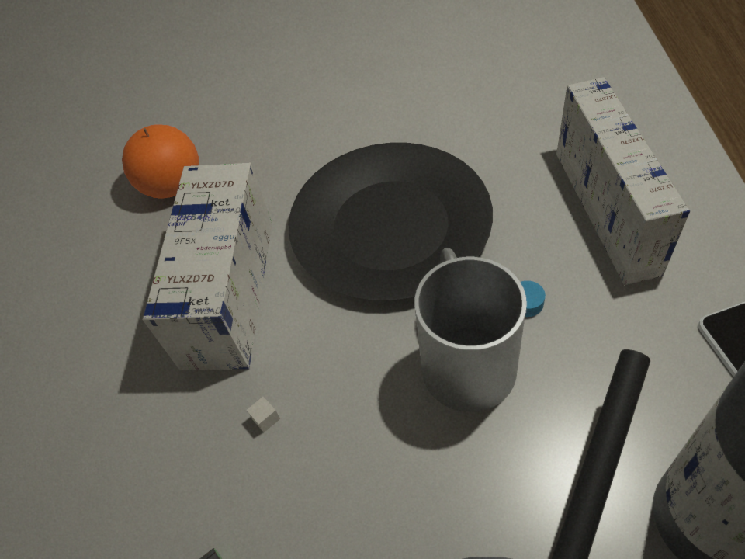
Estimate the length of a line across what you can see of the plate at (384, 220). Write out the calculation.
Real span ≈ 20.4 cm
Opposite edges: (306, 270), (469, 167)
Span in the image = √((469 − 306)² + (270 − 167)²) = 193 px
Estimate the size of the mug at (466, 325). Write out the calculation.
Real span ≈ 13.0 cm
Opposite edges: (455, 409), (476, 257)
Span in the image = √((476 − 455)² + (409 − 257)²) = 153 px
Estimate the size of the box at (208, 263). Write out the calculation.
Real span ≈ 19.4 cm
Opposite edges: (192, 370), (224, 163)
Span in the image = √((224 − 192)² + (370 − 163)²) = 209 px
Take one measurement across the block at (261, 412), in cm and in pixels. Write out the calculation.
Real span ≈ 2.4 cm
Opposite edges: (254, 403), (272, 425)
Span in the image = √((272 − 254)² + (425 − 403)²) = 28 px
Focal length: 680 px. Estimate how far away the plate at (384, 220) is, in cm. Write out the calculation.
Distance from the camera = focal length × real span / span in the image = 680 × 20.4 / 193 = 71.9 cm
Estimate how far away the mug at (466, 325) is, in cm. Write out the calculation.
Distance from the camera = focal length × real span / span in the image = 680 × 13.0 / 153 = 57.8 cm
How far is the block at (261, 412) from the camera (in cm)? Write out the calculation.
Distance from the camera = focal length × real span / span in the image = 680 × 2.4 / 28 = 58.3 cm
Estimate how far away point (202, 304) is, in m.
0.549
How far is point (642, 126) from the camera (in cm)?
73.3
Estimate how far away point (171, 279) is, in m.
0.568
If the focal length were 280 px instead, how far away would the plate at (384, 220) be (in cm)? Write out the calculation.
Distance from the camera = focal length × real span / span in the image = 280 × 20.4 / 193 = 29.6 cm
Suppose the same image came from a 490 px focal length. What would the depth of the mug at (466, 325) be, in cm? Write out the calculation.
Distance from the camera = focal length × real span / span in the image = 490 × 13.0 / 153 = 41.6 cm
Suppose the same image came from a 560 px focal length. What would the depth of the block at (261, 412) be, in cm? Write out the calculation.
Distance from the camera = focal length × real span / span in the image = 560 × 2.4 / 28 = 48.0 cm
